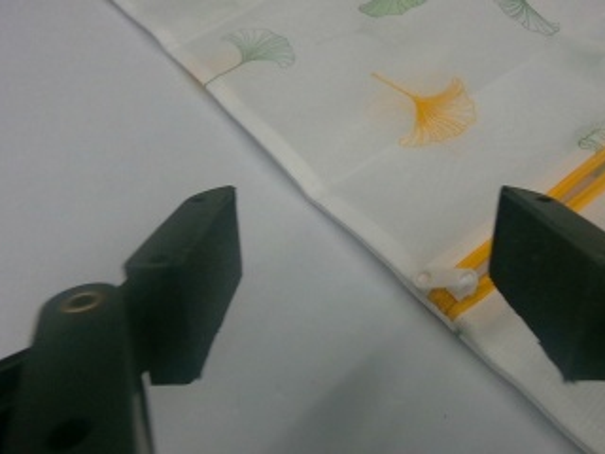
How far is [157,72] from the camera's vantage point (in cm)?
26.2

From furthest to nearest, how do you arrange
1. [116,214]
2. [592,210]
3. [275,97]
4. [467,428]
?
[275,97]
[116,214]
[592,210]
[467,428]

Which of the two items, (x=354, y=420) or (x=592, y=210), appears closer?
(x=354, y=420)

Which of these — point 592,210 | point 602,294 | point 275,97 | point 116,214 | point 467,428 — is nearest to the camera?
point 602,294

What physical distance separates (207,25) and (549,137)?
0.735 ft

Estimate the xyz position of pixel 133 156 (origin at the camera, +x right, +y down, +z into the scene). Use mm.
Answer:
(-85, -36, 214)

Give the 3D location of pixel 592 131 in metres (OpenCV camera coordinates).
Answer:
(0.143, -0.047, 0.189)

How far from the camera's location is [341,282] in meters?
0.156

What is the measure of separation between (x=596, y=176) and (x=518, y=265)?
4.68 inches

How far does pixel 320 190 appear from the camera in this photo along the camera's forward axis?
18.2cm

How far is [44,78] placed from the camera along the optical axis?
272 mm

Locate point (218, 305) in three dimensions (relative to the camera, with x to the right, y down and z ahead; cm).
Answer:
(-1.8, 1.7, 9.3)

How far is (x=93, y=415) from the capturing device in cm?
5.3

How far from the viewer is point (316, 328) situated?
0.476 feet

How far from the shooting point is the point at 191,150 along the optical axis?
0.700 feet

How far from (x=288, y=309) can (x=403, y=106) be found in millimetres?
125

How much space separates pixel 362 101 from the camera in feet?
0.710

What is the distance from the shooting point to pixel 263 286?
158mm

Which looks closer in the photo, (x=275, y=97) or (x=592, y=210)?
(x=592, y=210)

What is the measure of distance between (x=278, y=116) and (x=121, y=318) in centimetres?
16.5

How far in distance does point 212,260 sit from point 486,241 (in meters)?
0.115

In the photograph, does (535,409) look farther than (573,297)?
Yes

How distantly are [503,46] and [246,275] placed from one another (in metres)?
0.200
